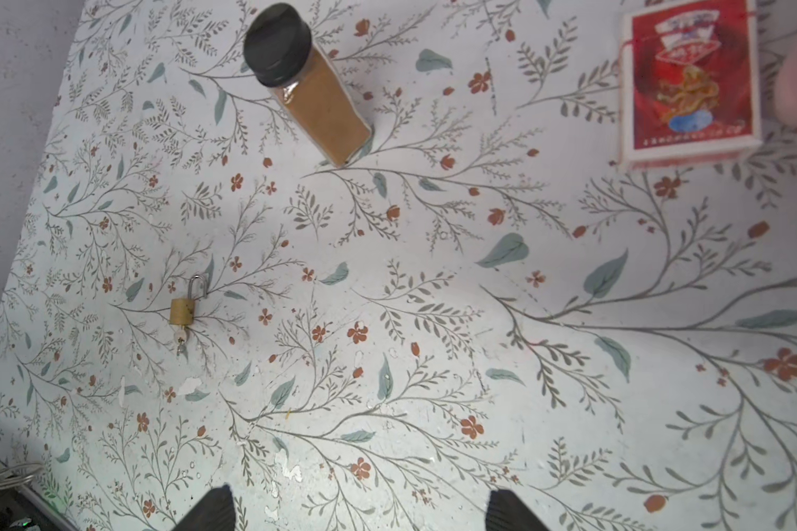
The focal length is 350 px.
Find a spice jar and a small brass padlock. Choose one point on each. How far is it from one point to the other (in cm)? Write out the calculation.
Spice jar: pixel (286, 60), depth ≈ 21.2 cm
Small brass padlock: pixel (183, 306), depth ≈ 34.9 cm
Gap in the image plane ≈ 19.0 cm
Depth gap = 34.9 − 21.2 = 13.7 cm
Total distance = √(gap in the image plane² + depth gap²) = √(19.0² + 13.7²) = 23.4 cm
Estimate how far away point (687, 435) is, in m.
0.19
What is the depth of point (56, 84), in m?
0.58
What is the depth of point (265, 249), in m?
0.33
